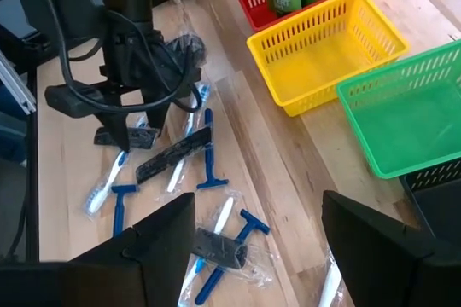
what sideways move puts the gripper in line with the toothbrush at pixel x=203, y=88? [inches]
left: 2.4
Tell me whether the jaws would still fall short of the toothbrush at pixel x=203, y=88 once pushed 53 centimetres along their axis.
Nope
